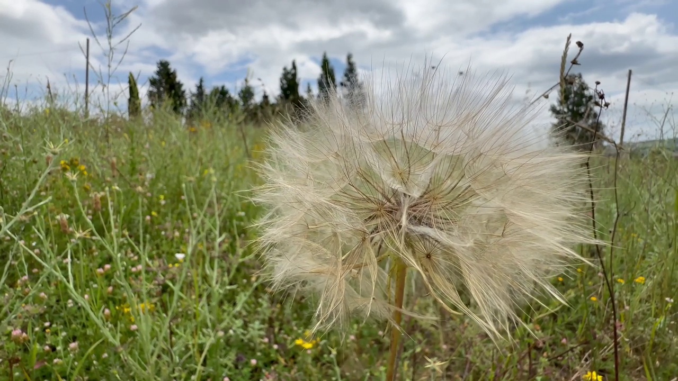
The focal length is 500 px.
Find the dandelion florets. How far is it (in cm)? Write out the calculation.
Position in the image: (421, 200)
Edges: (258, 200), (583, 195)
Size in the image = √((583 − 258)² + (200 − 195)²) = 325 px
Physical size ≈ 9.5 cm
Depth = focal length × physical size / size in the image = 500 × 9.5 / 325 = 14.6 cm
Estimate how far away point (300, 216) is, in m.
0.152
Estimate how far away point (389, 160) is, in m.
0.151
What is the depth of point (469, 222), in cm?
14.2
